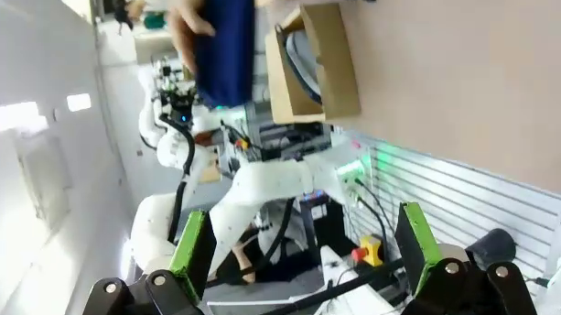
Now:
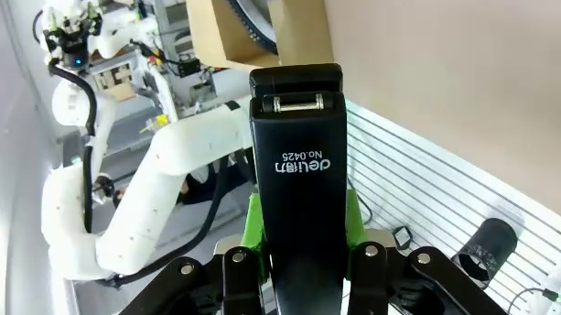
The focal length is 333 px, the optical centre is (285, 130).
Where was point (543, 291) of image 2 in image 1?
[534, 279]
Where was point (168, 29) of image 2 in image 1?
[255, 118]
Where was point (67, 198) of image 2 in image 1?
[158, 215]
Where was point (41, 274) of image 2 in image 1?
out of view
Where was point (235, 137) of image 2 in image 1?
[298, 182]
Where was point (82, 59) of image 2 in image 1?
[187, 117]
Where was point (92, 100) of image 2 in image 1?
[192, 146]
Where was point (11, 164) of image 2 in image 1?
[91, 222]
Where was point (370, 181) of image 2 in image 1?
hidden
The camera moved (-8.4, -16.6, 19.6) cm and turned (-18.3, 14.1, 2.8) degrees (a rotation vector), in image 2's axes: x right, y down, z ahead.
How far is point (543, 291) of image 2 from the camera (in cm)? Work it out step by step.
In image 1: (534, 279)
Lens distortion: too large to triangulate
Depth by eye ~ 34.9 cm
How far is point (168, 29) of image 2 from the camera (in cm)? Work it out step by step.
In image 1: (255, 118)
Lens distortion: too large to triangulate
Depth by eye ~ 212.7 cm
